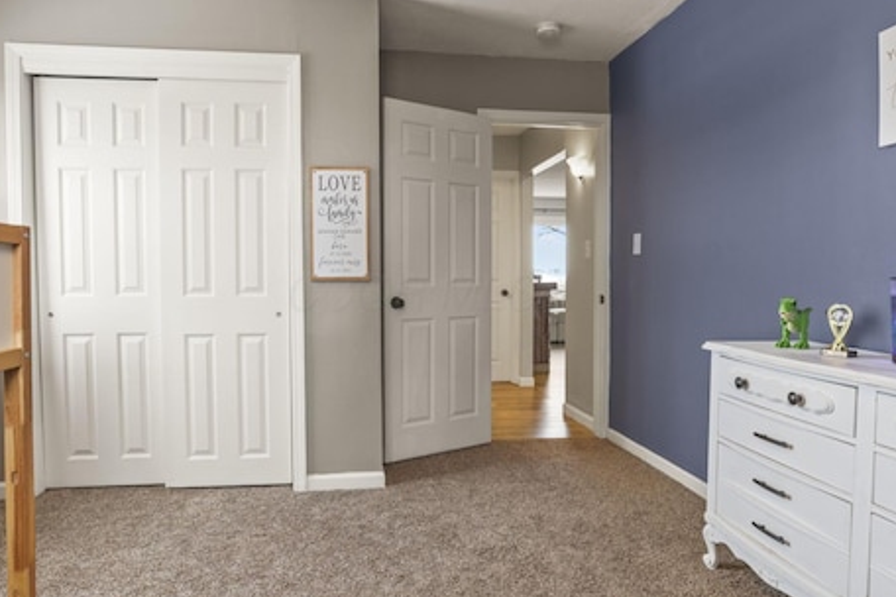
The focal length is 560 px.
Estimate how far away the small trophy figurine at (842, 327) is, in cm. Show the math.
Edge pixels: (842, 303), (840, 357)
Actual span ≈ 17.0 cm
Span in pixels = √((842 − 840)² + (357 − 303)²) = 54 px
Distance from the camera = focal length × actual span ÷ span in pixels = 560 × 17.0 ÷ 54 = 176.3 cm
